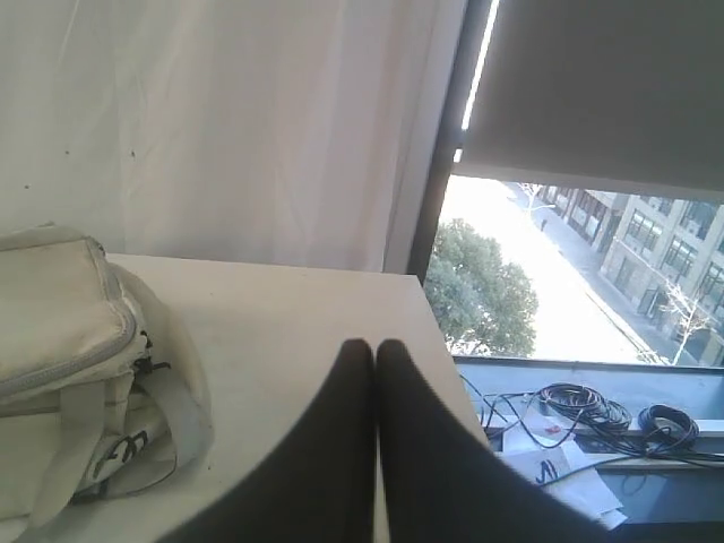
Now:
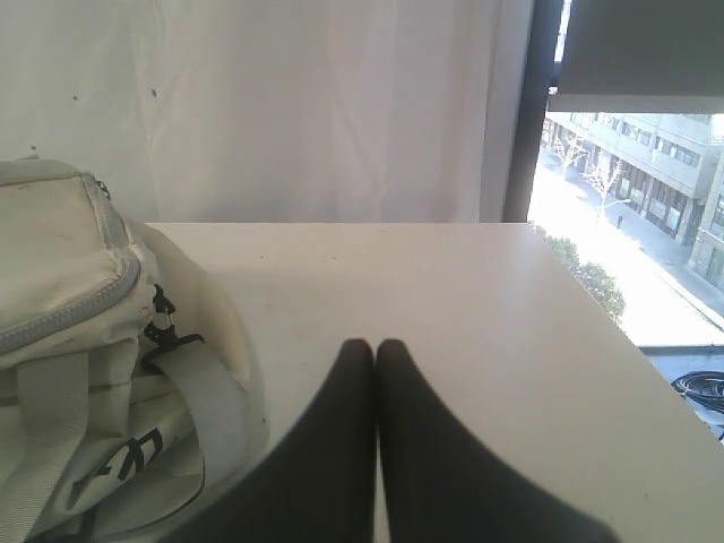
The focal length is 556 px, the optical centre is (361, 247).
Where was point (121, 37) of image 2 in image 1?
[111, 111]
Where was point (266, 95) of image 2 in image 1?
[224, 163]
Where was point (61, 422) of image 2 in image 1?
[87, 425]
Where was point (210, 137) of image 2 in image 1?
[176, 190]
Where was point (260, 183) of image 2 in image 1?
[213, 228]
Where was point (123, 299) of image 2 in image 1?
[127, 345]
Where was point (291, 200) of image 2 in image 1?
[236, 242]
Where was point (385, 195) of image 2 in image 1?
[312, 242]
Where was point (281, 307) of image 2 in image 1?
[225, 339]
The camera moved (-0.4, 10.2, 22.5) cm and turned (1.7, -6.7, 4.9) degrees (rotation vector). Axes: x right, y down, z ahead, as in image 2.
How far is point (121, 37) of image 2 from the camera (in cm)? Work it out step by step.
Same point in image 1: (111, 111)
Lens distortion: small
Without the rotation = (111, 111) rotated by (-1.7, 6.7, -4.9) degrees = (177, 152)
Parallax in y = 152 - 37 = 115 px
Pixels from centre = 152 - 247 = -95 px
Depth = (focal length * move down - pixels from centre * move ahead) / parallax = (556 * 10.2 - (-95) * 22.5) / 115 = (5671.2 - (-2137.5)) / 115 = 7808.7 / 115 = 67.9 cm
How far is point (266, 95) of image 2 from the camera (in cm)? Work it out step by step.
Same point in image 1: (224, 163)
Lens distortion: small
Without the rotation = (224, 163) rotated by (-1.7, 6.7, -4.9) degrees = (286, 190)
Parallax in y = 190 - 95 = 95 px
Pixels from centre = 190 - 247 = -57 px
Depth = (focal length * move down - pixels from centre * move ahead) / parallax = (556 * 10.2 - (-57) * 22.5) / 95 = (5671.2 - (-1282.5)) / 95 = 6953.7 / 95 = 73.2 cm
